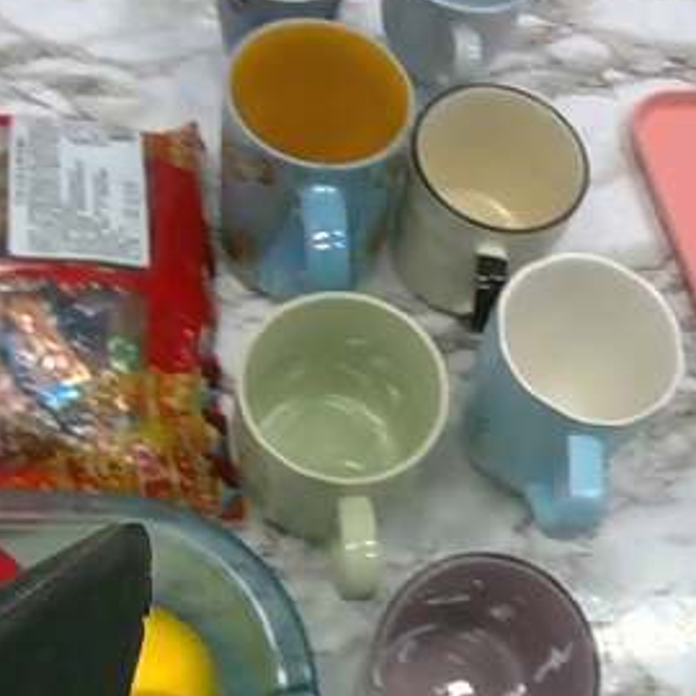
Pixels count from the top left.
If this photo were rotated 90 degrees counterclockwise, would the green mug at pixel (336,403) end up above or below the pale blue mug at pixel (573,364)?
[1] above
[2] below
2
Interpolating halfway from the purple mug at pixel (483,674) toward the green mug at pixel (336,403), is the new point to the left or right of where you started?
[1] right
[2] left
2
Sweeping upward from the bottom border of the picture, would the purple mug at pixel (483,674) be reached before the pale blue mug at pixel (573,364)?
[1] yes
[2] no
1
